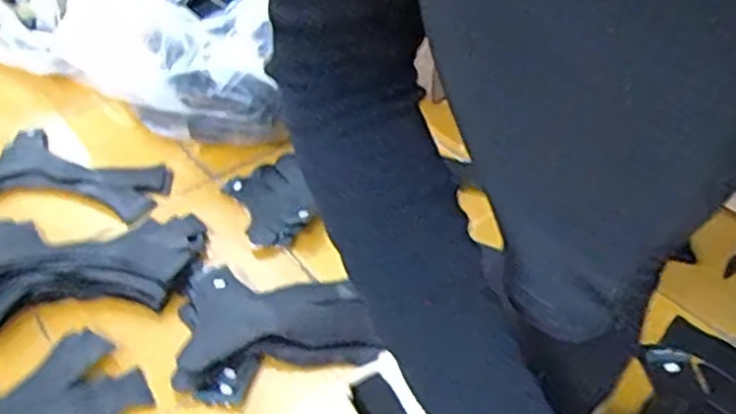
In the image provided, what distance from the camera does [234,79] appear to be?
64.3 cm

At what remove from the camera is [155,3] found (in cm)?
82.4

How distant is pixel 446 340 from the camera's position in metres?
0.356

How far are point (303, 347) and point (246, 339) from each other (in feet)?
0.141

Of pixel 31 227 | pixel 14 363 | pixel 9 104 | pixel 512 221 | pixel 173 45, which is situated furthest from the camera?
pixel 9 104

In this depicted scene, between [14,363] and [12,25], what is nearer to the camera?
[14,363]

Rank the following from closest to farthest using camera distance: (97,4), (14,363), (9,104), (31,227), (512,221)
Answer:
(512,221) → (14,363) → (31,227) → (97,4) → (9,104)

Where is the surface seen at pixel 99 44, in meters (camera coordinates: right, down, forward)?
(-0.306, -0.184, 0.766)

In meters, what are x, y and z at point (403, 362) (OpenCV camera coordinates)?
(0.017, 0.077, 0.357)

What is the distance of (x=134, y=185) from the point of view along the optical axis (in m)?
0.661

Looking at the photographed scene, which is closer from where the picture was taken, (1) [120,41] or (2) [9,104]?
(1) [120,41]

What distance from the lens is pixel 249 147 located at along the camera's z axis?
692mm

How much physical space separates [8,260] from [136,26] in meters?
0.368

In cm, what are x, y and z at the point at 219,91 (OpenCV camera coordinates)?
(-13.8, -10.7, 63.7)

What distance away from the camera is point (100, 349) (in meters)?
0.524

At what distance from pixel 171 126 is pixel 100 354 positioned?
11.01 inches

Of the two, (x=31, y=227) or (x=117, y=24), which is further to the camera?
(x=117, y=24)

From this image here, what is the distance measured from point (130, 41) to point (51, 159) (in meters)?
0.191

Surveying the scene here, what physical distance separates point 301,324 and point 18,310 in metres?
0.229

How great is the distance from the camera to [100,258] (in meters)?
0.572

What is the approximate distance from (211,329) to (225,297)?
0.032 metres

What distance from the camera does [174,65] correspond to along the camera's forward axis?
2.171 feet

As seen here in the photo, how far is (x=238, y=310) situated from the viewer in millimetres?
536
